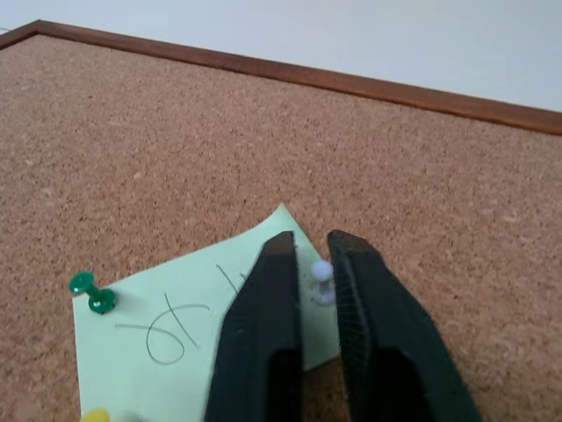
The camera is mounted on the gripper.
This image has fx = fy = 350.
what's the real distance the pale green note at x=176, y=352 to the dark green pushpin at x=92, y=294
Answer:
~0.029 m.
depth of the whitish pushpin at x=321, y=273
Answer:
~0.105 m.
Give me the depth of the pale green note at x=176, y=352.
Answer:
~0.094 m.
Judge whether the dark green pushpin at x=92, y=294 lies more than 0.04 m away from the camera. Write 1 for yes and 0 for no.
Answer:
1
